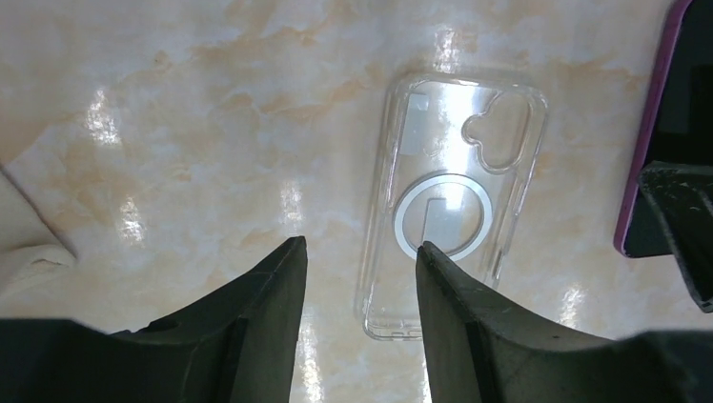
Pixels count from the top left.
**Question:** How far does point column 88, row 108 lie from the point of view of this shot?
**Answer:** It's roughly 0.179 m from the lens.

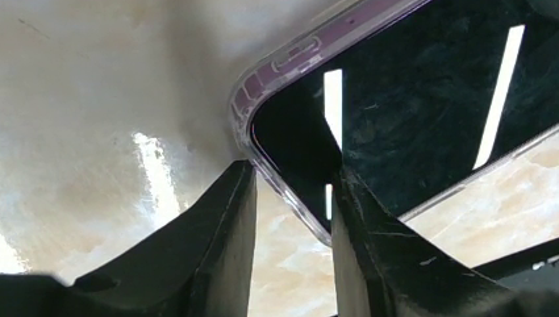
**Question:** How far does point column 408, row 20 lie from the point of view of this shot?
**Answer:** It's roughly 0.126 m from the lens.

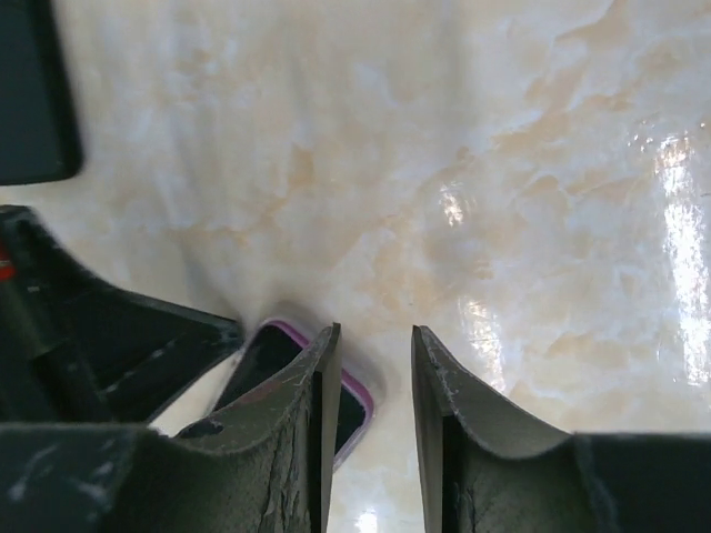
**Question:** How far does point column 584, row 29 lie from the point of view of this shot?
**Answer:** It's roughly 0.179 m from the lens.

